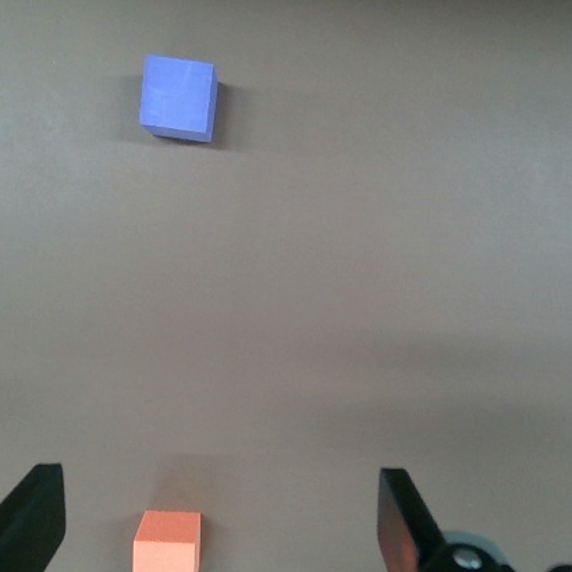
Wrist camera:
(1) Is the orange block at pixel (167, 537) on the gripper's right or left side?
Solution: left
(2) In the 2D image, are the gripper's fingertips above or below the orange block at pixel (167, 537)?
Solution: above
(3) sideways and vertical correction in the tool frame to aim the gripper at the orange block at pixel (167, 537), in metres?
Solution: left: 0.080 metres, down: 0.236 metres
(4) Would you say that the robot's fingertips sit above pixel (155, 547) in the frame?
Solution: yes
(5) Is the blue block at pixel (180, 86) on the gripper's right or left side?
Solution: left
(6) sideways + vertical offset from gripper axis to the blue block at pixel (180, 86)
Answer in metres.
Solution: left: 0.058 metres, up: 0.194 metres
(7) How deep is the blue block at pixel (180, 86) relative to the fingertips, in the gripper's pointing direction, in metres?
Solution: roughly 0.331 metres
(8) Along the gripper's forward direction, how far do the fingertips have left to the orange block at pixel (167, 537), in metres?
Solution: roughly 0.347 metres
